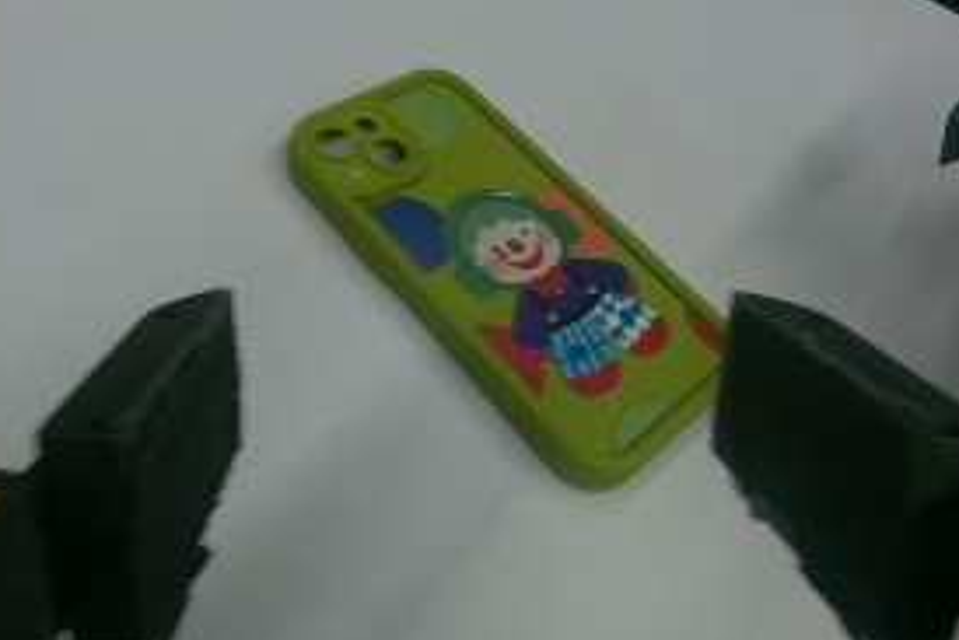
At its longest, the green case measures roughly 5.7 inches.
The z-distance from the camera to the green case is 8.9 inches.
